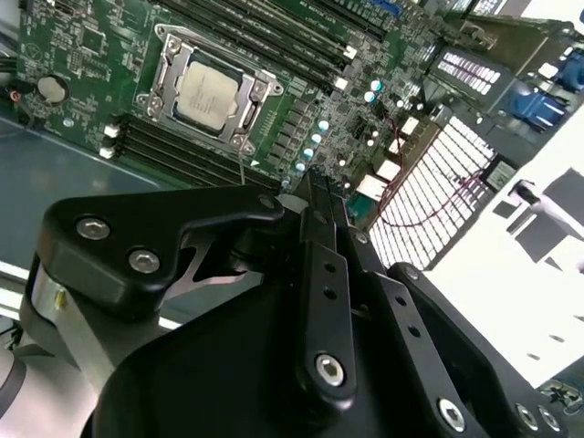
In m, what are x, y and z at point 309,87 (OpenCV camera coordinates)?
(0.015, -0.101, 0.280)

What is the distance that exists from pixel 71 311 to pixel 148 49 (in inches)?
9.97

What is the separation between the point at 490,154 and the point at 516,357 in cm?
40.0

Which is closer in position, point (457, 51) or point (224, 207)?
point (224, 207)

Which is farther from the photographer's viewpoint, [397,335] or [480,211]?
[480,211]

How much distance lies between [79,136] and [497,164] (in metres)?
0.314

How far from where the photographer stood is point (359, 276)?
10.4cm

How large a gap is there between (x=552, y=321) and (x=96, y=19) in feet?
1.844

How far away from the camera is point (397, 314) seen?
0.085 m

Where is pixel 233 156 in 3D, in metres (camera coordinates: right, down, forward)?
(-0.049, -0.052, 0.313)

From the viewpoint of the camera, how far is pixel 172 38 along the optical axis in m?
0.260

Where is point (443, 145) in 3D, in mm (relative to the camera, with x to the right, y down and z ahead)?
(105, -49, 246)

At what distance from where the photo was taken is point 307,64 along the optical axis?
0.880 feet

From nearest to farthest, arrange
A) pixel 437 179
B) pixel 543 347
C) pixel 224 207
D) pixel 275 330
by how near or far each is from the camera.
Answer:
pixel 275 330
pixel 224 207
pixel 437 179
pixel 543 347

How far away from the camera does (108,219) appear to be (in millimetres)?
78

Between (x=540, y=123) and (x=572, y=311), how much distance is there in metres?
0.375

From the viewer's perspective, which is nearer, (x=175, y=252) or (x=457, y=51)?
(x=175, y=252)

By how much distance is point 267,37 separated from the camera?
0.261m

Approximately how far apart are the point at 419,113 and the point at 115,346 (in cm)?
27.5

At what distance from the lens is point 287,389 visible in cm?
6.1

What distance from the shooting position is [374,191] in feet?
0.962

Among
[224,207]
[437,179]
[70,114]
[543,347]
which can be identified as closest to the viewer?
[224,207]

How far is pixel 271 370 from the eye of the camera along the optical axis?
66 millimetres
